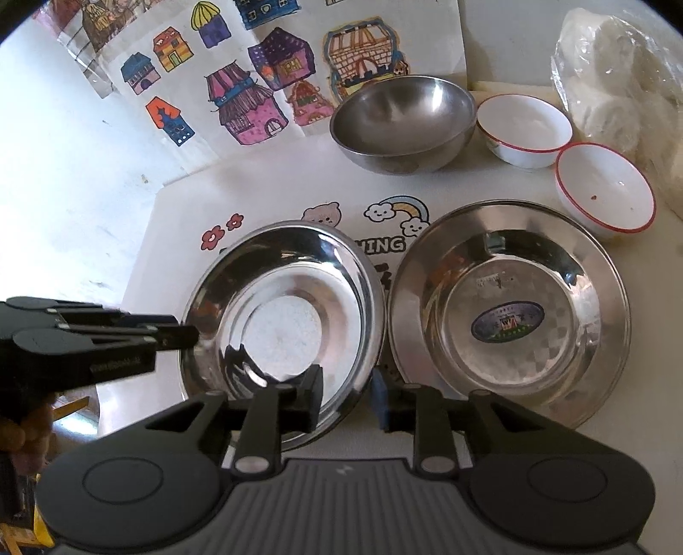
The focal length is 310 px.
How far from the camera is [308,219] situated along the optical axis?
0.285 metres

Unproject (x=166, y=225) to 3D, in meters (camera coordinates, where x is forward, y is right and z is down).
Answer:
(0.369, -0.240, -0.093)

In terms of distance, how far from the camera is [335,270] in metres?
0.225

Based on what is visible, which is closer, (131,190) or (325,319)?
(325,319)

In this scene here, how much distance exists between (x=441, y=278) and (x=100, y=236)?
711mm

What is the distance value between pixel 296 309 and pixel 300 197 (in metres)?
0.126

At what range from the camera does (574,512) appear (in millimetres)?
33

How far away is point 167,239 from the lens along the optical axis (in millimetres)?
355

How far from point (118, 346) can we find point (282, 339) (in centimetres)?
12.5

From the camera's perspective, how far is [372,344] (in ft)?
0.565

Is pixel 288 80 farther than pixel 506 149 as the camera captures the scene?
Yes

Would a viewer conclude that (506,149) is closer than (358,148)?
Yes

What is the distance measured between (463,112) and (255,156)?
0.257 m

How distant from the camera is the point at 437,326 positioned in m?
0.204

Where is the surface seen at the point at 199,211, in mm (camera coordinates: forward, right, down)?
(353, -181, -104)

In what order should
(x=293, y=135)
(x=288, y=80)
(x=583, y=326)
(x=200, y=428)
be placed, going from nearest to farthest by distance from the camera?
(x=200, y=428) → (x=583, y=326) → (x=288, y=80) → (x=293, y=135)

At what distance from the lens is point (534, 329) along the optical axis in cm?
18.1

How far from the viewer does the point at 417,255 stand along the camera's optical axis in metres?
0.209

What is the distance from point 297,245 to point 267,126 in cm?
19.9

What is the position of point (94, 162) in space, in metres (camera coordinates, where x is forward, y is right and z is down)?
(0.354, -0.402, -0.212)

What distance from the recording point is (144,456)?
50 mm

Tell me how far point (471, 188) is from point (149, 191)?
478 millimetres

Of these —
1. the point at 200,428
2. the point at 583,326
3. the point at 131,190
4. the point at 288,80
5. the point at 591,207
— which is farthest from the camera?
the point at 131,190
